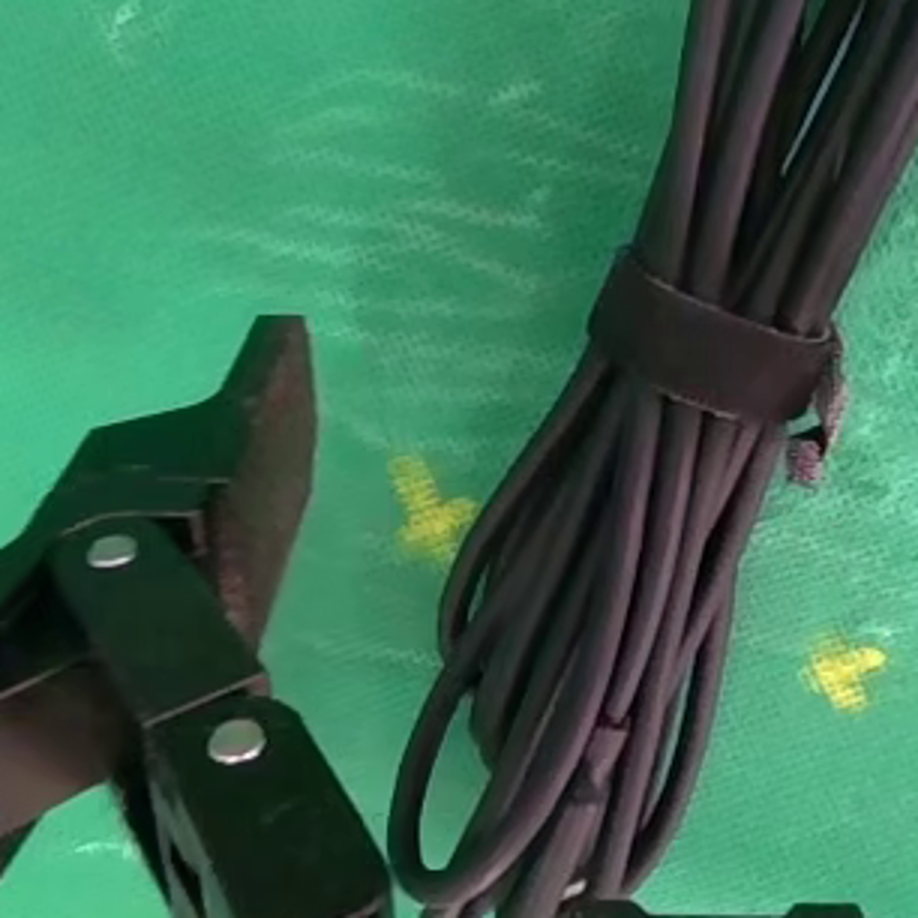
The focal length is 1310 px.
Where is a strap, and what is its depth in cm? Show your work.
Position in the image: (712, 349)
Opposite edges: (597, 298), (825, 398)
Apparent size = sqrt((825 - 597)^2 + (398 - 298)^2) = 249 px
Real size: about 2.9 cm
Depth = focal length * real size / apparent size = 1310 * 2.9 / 249 = 15.3 cm
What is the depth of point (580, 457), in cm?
15.8
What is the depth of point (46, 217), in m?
0.17
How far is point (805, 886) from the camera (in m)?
0.20
